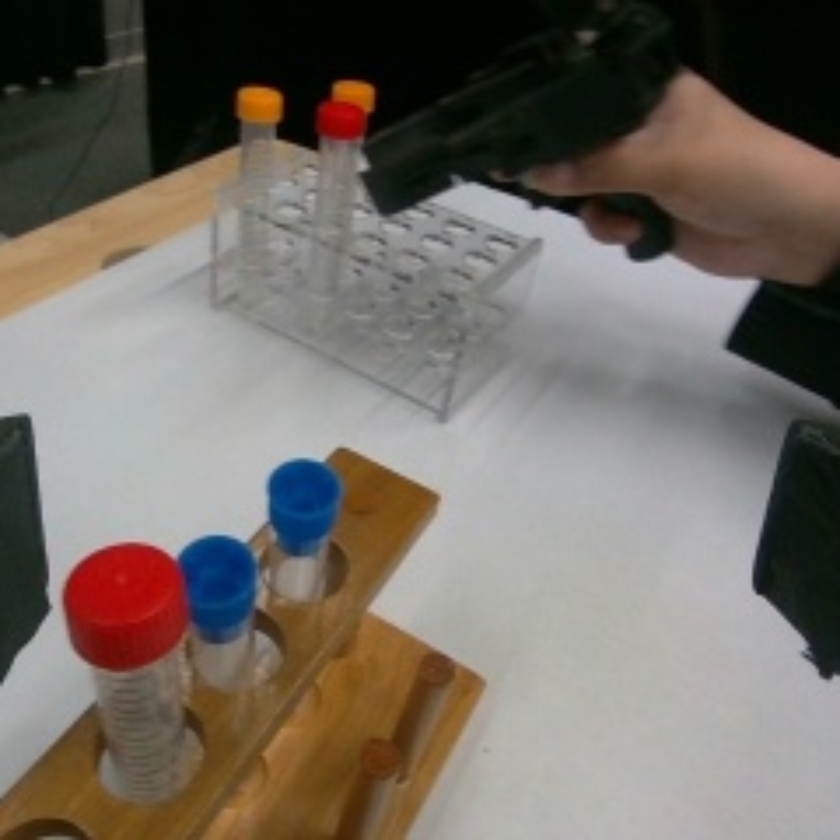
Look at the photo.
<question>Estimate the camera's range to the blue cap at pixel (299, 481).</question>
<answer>Roughly 17.0 cm.</answer>
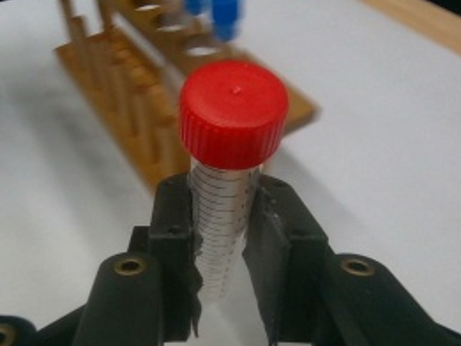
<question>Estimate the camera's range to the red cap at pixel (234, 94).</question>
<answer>Roughly 6.8 cm.</answer>
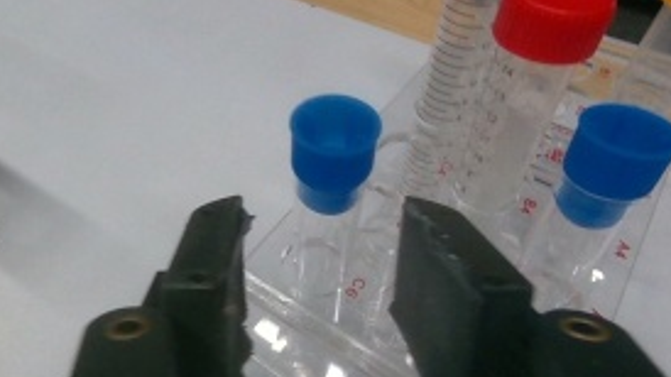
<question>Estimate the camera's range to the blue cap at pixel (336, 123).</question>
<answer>Roughly 9.7 cm.</answer>
